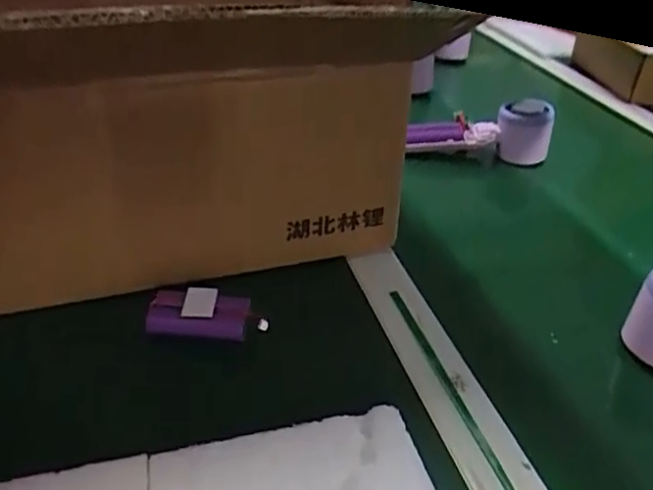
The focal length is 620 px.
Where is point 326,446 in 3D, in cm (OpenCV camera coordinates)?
(0.0, 11.1, 34.4)

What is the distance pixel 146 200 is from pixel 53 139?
7.9cm

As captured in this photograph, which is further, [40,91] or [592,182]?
[592,182]

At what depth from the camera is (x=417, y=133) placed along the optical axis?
650 mm

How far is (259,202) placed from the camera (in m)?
0.46

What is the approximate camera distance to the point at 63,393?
472 mm

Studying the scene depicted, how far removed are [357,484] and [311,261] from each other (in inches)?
8.24

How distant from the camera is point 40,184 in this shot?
1.454 feet

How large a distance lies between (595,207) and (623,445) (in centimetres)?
99.1

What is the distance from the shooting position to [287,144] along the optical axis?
15.66 inches

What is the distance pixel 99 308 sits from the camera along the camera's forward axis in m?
0.44

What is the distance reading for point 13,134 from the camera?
0.40m

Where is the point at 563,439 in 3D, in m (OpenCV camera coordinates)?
(0.186, 0.153, 0.490)

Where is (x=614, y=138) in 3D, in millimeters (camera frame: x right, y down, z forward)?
(571, -211, 1235)

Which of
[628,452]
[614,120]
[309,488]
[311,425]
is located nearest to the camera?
[309,488]

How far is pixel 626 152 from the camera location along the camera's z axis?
4.145ft

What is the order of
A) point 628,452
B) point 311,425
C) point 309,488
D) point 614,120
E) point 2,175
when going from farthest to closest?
point 614,120
point 628,452
point 2,175
point 311,425
point 309,488

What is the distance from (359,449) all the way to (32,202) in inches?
11.93

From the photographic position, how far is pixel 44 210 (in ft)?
1.54

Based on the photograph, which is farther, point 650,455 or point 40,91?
point 650,455

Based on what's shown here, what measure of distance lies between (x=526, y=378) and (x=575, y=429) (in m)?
0.06

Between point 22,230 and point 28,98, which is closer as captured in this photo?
point 28,98

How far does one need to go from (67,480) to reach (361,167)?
28.8 centimetres
